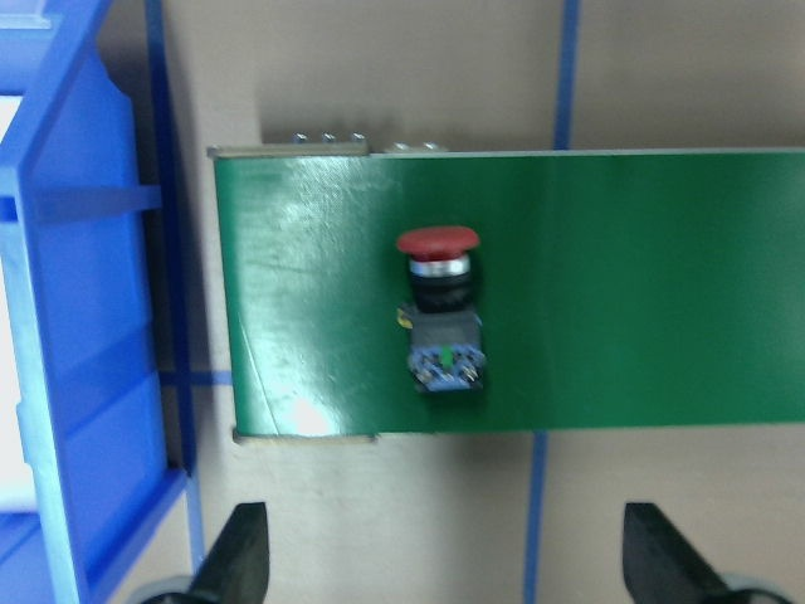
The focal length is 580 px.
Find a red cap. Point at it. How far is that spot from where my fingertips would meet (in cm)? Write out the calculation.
Where the fingertips would meet: pixel (451, 513), depth ~ 16.0 cm
Red cap: pixel (432, 244), depth ~ 28.4 cm
Ahead = object depth - fingertip depth = 28.4 - 16.0 = 12.4 cm
Right of the fingertips ~ 0.0 cm
Down from the fingertips ~ -8.7 cm
Straight-line distance = sqrt(ahead**2 + right**2 + down**2) = sqrt(12.4**2 + 0.0**2 + (-8.7)**2) = 15.1 cm
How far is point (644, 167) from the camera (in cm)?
28.8
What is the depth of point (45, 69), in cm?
25.2
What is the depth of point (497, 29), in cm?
33.7
